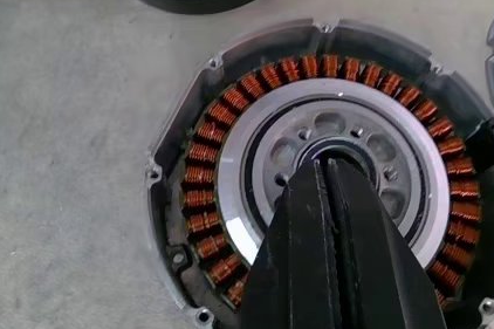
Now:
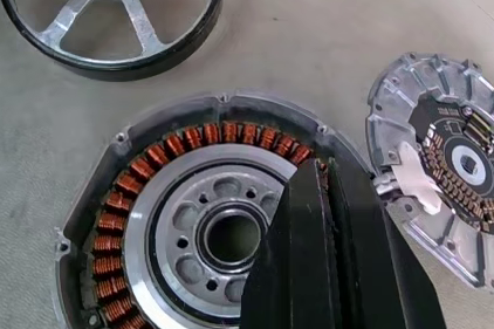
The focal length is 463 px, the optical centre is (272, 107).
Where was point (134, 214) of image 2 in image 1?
[227, 147]
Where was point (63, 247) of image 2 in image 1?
[154, 175]
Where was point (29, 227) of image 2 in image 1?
[110, 157]
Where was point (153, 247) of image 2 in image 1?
[250, 182]
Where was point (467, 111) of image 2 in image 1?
out of view
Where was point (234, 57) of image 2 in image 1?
out of view
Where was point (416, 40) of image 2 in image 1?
out of view
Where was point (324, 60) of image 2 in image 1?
[424, 1]
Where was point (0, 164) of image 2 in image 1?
[80, 90]
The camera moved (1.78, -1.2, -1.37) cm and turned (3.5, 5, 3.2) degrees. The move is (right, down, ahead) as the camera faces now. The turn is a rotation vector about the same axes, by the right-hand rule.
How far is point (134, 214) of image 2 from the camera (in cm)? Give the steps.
Same point in image 1: (227, 147)
Lens distortion: small
Without the rotation = (227, 147) rotated by (-3.5, -5, -3.2) degrees = (188, 180)
Shift in x = 188 - 134 = 54 px
Pixels from centre = 188 - 272 = -84 px
Depth = (focal length * move right - pixels from centre * move ahead) / shift = (463 * 1.78 - (-84) * (-1.37)) / 54 = (824.14 - 115.08) / 54 = 709.06 / 54 = 13.1 cm
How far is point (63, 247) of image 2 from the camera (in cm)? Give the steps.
Same point in image 1: (154, 175)
Lens distortion: small
Without the rotation = (154, 175) rotated by (-3.5, -5, -3.2) degrees = (113, 214)
Shift in x = 113 - 63 = 50 px
Pixels from centre = 113 - 272 = -159 px
Depth = (focal length * move right - pixels from centre * move ahead) / shift = (463 * 1.78 - (-159) * (-1.37)) / 50 = (824.14 - 217.83) / 50 = 606.31 / 50 = 12.1 cm
